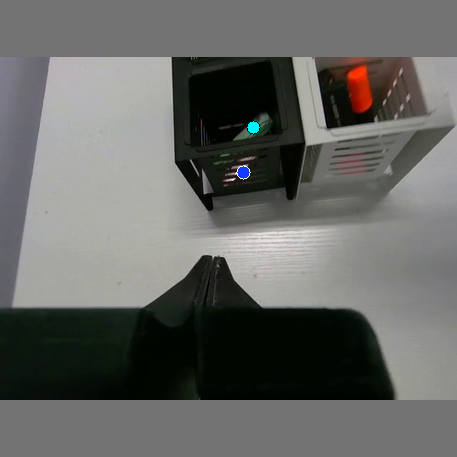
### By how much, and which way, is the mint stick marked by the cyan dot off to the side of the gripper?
right: 3.6 cm

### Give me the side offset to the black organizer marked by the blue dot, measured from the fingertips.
right: 2.4 cm

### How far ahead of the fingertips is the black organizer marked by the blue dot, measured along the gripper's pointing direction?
14.0 cm

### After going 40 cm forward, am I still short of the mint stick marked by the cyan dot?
no

